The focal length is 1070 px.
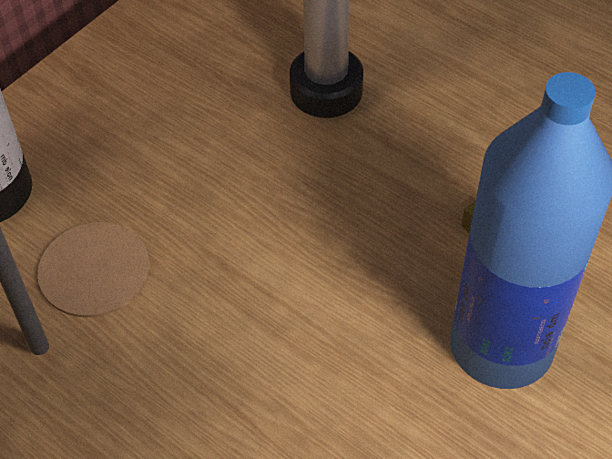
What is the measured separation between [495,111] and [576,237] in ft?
1.215

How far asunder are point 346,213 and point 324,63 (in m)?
0.147

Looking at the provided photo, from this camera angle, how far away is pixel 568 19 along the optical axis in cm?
114.4

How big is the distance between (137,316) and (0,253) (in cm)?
17.4

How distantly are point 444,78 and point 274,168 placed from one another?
0.679 feet

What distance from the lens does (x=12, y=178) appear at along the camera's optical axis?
973 millimetres

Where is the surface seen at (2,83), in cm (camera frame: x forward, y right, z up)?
(122.6, -35.0, 16.8)

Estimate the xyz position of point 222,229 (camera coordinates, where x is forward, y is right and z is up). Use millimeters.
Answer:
(989, -77, 0)

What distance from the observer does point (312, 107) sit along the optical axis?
105.5 centimetres

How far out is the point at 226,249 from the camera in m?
0.976

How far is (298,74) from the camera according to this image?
1.055 metres

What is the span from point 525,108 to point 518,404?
327 mm

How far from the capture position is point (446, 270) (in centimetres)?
96.0

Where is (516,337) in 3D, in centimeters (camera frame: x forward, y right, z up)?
(82.2, 16.1, -8.2)

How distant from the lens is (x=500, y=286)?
2.550 ft

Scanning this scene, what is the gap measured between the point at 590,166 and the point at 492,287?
0.438 feet

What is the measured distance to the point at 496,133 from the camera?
1053 mm

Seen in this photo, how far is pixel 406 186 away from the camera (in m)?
1.016
